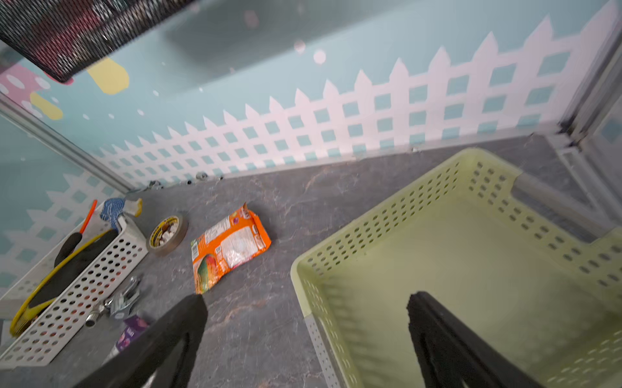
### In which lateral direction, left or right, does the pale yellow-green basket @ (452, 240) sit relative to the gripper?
right

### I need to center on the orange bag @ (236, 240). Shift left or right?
left

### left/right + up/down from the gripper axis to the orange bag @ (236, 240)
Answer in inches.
5.4 in to the left, 7.1 in down

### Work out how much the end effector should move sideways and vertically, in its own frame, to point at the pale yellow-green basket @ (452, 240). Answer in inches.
8.2 in to the right, 4.5 in down

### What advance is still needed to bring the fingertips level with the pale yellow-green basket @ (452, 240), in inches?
around 7.5 in

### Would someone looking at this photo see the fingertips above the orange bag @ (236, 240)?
no

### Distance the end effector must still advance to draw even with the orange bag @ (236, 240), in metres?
around 0.267 m

